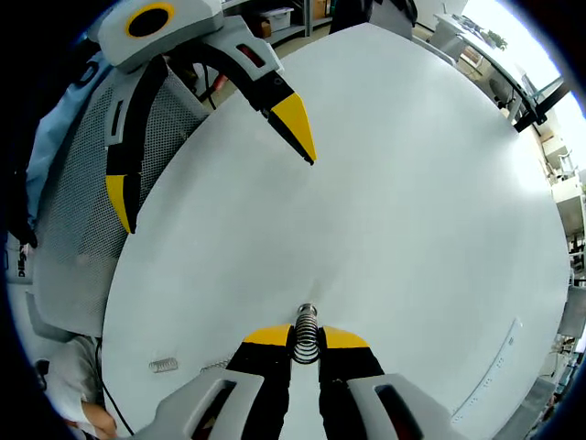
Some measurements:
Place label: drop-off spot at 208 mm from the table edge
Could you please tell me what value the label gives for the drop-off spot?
The label gives 208 mm for the drop-off spot.
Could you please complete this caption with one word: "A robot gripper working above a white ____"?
Table
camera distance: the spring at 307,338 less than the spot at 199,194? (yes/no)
yes
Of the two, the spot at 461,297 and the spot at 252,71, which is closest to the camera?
Pretty sure it's the spot at 252,71.
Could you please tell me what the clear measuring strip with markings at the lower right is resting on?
On the white table
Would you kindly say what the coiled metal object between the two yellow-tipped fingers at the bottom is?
A metal spring
